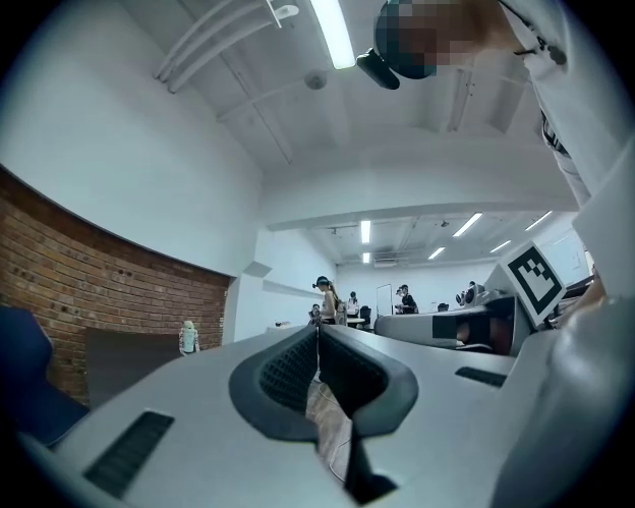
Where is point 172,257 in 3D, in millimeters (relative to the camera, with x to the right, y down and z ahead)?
(-1245, 38, 1040)

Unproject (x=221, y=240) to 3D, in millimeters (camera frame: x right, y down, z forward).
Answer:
(-1086, -144, 1579)

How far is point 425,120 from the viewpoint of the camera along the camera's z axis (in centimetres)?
151.4

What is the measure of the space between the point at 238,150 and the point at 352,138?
1692mm

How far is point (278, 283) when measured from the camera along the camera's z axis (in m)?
2.731

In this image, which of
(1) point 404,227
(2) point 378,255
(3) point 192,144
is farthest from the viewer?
(2) point 378,255

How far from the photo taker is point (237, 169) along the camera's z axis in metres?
1.794

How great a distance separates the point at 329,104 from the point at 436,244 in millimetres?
5725

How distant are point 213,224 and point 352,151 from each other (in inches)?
82.04

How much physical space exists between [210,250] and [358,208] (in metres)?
1.682

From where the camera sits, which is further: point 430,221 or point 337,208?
point 430,221

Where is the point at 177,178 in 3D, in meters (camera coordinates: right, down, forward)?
(-1.282, -0.680, 1.030)

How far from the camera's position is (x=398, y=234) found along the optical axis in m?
4.583

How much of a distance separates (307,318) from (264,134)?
426.1 cm

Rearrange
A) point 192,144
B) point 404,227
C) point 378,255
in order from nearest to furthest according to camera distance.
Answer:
point 192,144, point 404,227, point 378,255

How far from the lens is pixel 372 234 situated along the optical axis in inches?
181.75

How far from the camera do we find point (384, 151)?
1.802 meters

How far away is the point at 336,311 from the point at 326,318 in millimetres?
200

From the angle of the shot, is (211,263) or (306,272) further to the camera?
(306,272)

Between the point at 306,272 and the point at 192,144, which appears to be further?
the point at 306,272

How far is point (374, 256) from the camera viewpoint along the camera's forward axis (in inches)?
238.95

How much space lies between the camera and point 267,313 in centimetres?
252.3

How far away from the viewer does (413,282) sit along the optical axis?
18.886 feet
